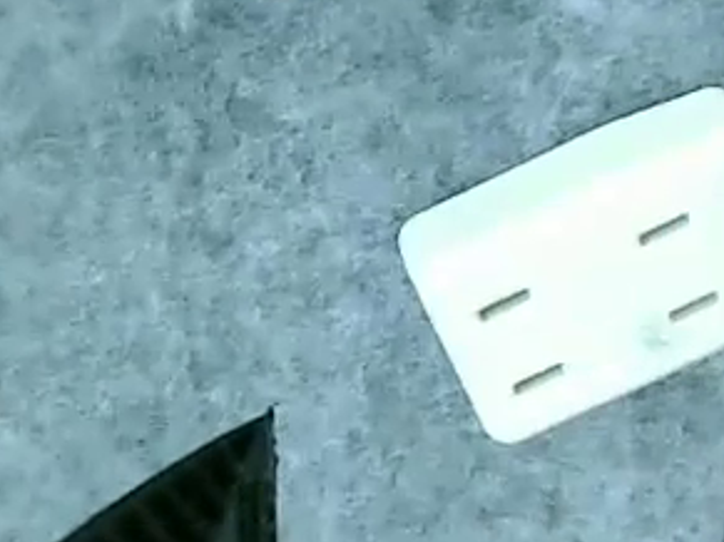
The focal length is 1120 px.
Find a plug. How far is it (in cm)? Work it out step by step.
Pixel: (655, 237)
Endpoints: (585, 134), (693, 358)
Size in pixels = √((693 - 585)² + (358 - 134)²) = 249 px
Actual size ≈ 3.2 cm
Depth = focal length × actual size / size in pixels = 1120 × 3.2 / 249 = 14.4 cm
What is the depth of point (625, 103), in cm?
15.4
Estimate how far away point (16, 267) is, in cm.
16.3
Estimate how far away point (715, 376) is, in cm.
17.2
